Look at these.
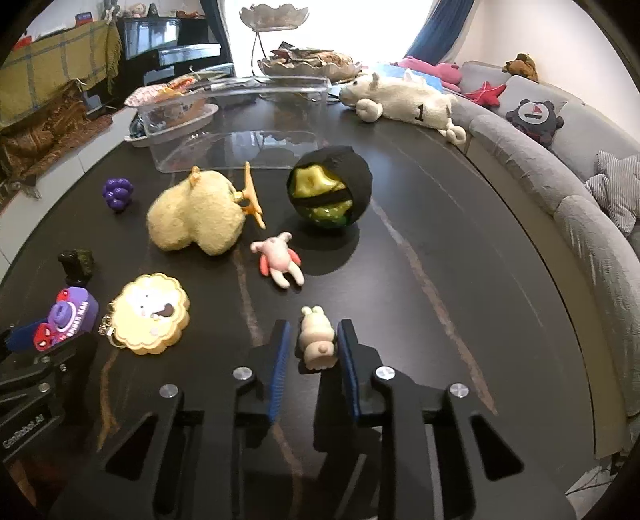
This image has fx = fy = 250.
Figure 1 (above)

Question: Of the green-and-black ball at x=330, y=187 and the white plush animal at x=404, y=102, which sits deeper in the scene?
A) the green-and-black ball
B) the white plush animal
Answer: B)

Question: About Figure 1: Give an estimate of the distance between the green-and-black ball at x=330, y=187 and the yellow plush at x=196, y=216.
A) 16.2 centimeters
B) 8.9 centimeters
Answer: B)

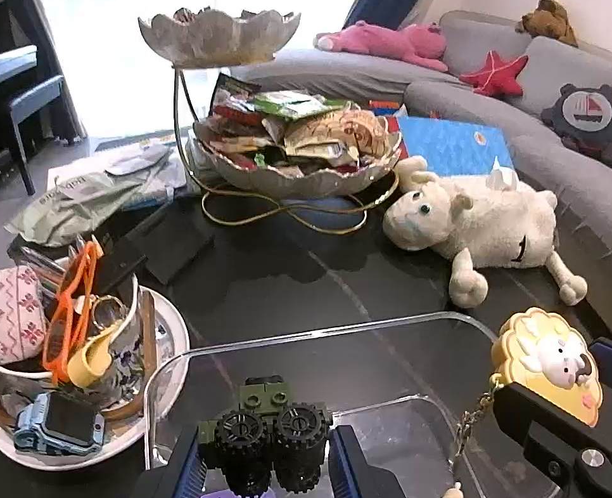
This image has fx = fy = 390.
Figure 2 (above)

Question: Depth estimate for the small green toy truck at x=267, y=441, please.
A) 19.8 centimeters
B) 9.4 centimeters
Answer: B)

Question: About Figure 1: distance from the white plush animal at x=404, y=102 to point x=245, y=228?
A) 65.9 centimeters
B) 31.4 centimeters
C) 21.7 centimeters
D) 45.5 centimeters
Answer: D)

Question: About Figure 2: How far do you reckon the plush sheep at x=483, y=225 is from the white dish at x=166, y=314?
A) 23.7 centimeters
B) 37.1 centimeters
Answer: B)

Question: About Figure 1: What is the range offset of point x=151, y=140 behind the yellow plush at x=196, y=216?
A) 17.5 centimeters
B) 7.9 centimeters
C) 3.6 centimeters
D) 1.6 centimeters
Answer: B)

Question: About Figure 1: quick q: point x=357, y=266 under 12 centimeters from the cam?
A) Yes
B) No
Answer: B)

